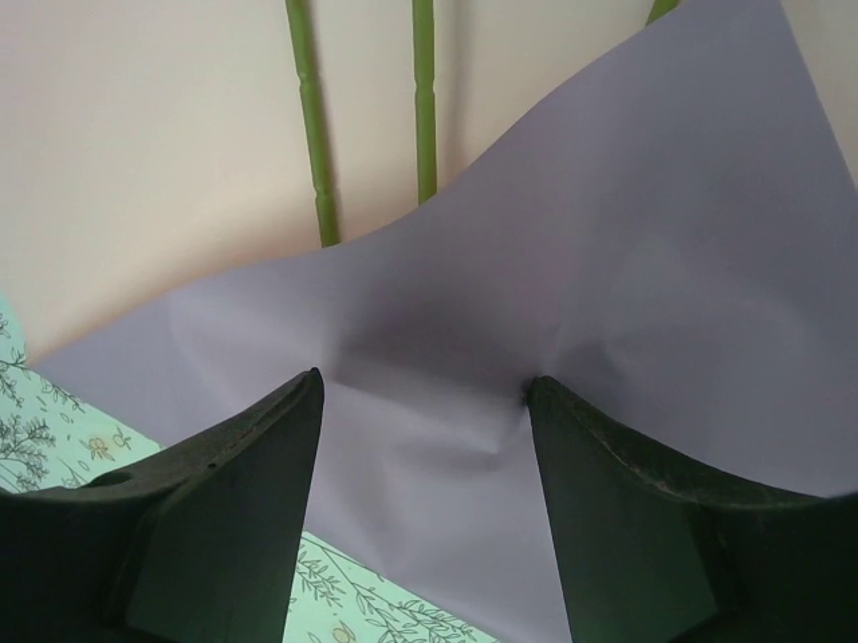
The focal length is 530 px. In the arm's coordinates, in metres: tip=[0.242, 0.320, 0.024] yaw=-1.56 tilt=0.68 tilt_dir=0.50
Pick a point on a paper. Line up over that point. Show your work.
Paper: pixel (648, 247)
Spot straight below the gripper: (437, 374)
Gap right in the picture: about 0.054 m
Gap up in the picture: about 0.040 m
Picture right, in the arm's axes = (cos(yaw), sin(yaw)) = (cos(-1.56), sin(-1.56)) = (0.011, -1.000)
Picture up, in the arm's axes = (-sin(yaw), cos(yaw)) = (1.000, 0.011)
Move = gap right * picture right + gap up * picture up = 0.054 * (0.011, -1.000) + 0.040 * (1.000, 0.011) = (0.041, -0.054) m
Goal = tip + move = (0.242, 0.320) + (0.041, -0.054) = (0.283, 0.266) m
Distance to move = sqrt(0.041^2 + (-0.054)^2) = 0.068 m
Lined up before moving (within 0.02 m)? 0.068 >= 0.02, so no
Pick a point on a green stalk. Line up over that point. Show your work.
Green stalk: pixel (302, 60)
Spot straight below the gripper: (437, 374)
Gap right in the picture: about -0.041 m
Gap up in the picture: about 0.088 m
Picture right, in the arm's axes = (cos(yaw), sin(yaw)) = (cos(-1.56), sin(-1.56)) = (0.011, -1.000)
Picture up, in the arm's axes = (-sin(yaw), cos(yaw)) = (1.000, 0.011)
Move = gap right * picture right + gap up * picture up = -0.041 * (0.011, -1.000) + 0.088 * (1.000, 0.011) = (0.088, 0.042) m
Goal = tip + move = (0.242, 0.320) + (0.088, 0.042) = (0.330, 0.362) m
Distance to move = sqrt(0.088^2 + 0.042^2) = 0.098 m
Lined up before moving (within 0.02 m)? 0.098 >= 0.02, so no
